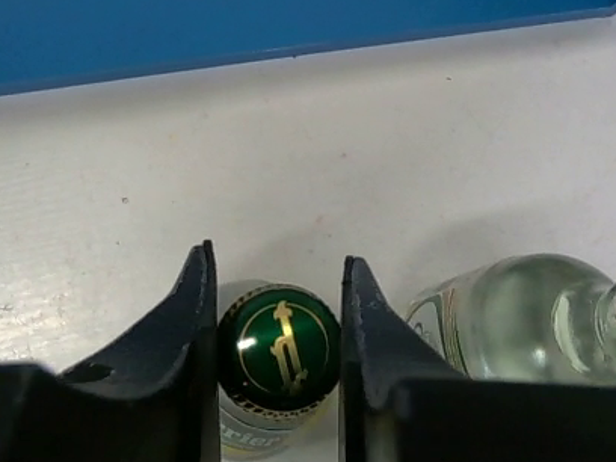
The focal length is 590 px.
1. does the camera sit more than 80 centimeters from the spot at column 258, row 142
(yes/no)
no
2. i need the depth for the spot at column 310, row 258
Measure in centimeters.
32
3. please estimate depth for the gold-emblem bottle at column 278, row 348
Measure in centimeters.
12
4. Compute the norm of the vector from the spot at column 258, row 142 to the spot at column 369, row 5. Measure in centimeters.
11
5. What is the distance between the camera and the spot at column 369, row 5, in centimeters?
36
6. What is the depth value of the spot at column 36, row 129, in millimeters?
306
